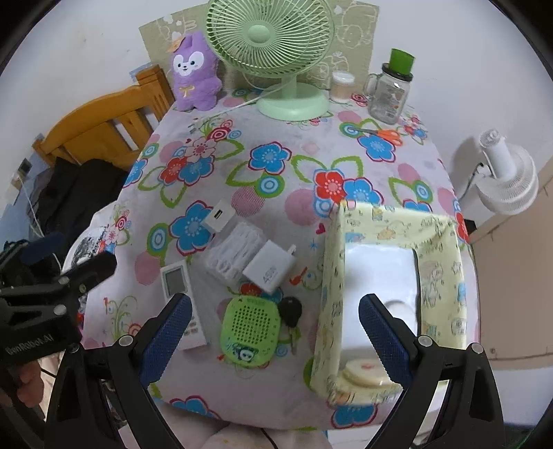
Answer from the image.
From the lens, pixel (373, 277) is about 10.3 inches away.
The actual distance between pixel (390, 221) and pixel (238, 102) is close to 18.4 inches.
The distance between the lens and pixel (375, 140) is 14.9 inches.
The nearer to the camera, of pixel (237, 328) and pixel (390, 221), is pixel (390, 221).
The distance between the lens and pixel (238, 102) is 18.2 inches.
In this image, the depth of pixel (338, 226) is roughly 7.8 inches.
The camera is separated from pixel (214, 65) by 14.6 inches.
